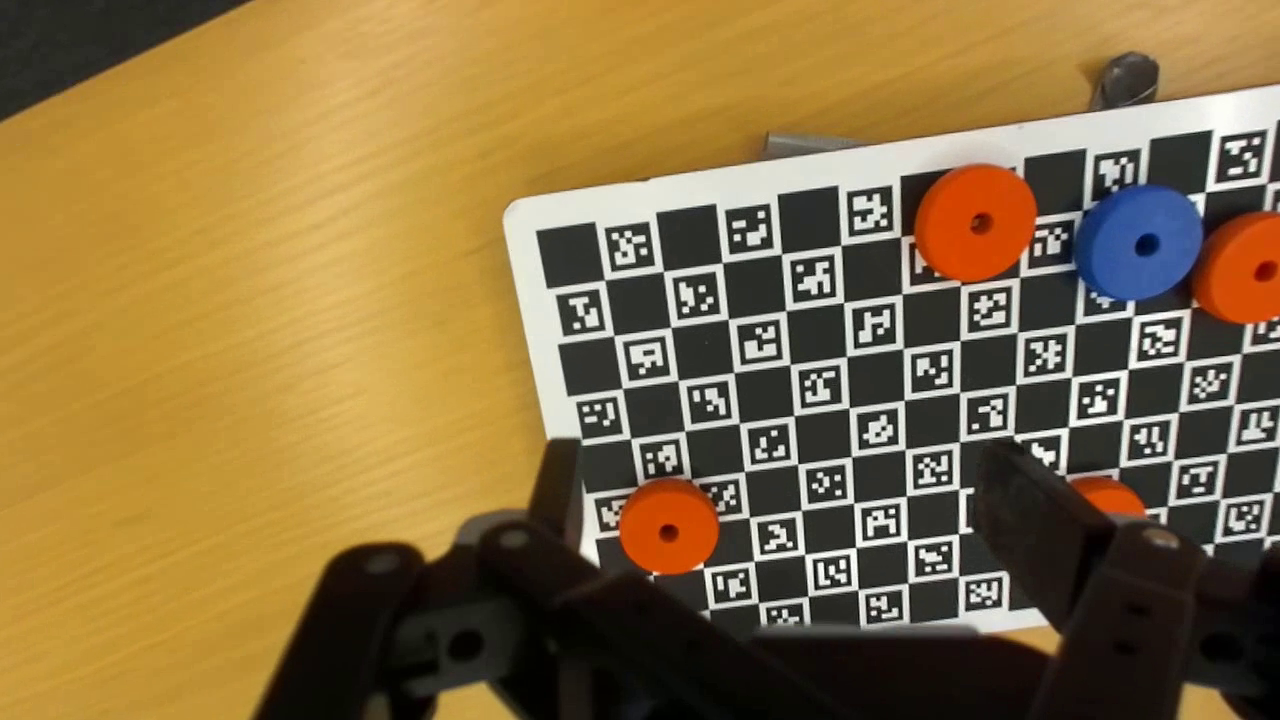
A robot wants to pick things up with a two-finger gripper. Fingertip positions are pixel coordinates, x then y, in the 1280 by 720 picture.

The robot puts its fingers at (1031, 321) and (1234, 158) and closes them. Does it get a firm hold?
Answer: Yes

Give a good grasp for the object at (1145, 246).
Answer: [[1087, 324], [1175, 152]]

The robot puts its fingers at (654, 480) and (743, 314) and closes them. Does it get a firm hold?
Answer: No

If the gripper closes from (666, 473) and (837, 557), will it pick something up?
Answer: No

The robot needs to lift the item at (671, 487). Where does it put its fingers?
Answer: [[592, 523], [744, 509]]

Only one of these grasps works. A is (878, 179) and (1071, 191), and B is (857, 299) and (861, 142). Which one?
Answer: A

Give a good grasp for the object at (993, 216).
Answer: [[926, 302], [1012, 131]]

